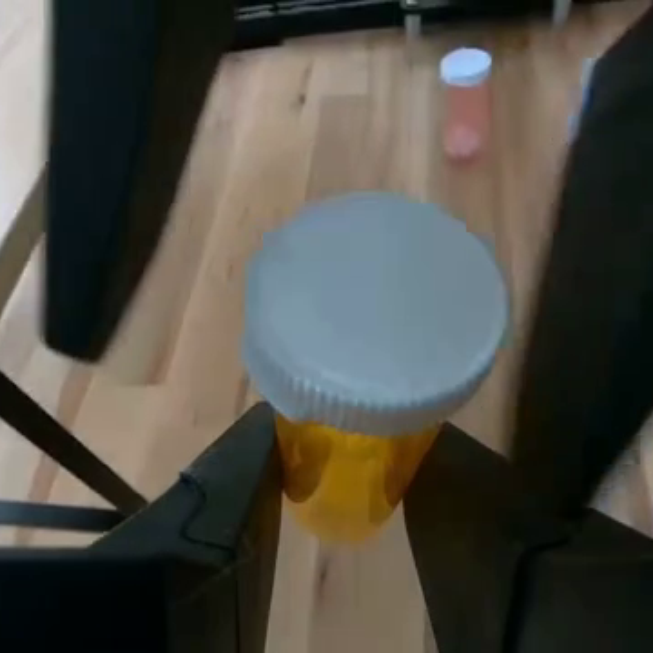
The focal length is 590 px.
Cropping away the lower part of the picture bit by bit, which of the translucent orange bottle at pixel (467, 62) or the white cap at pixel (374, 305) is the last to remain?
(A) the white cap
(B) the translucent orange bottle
B
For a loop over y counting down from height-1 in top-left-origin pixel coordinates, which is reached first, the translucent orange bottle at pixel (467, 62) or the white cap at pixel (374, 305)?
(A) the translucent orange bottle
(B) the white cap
B
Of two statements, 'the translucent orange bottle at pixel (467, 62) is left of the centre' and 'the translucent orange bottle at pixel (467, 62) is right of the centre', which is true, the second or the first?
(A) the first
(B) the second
B
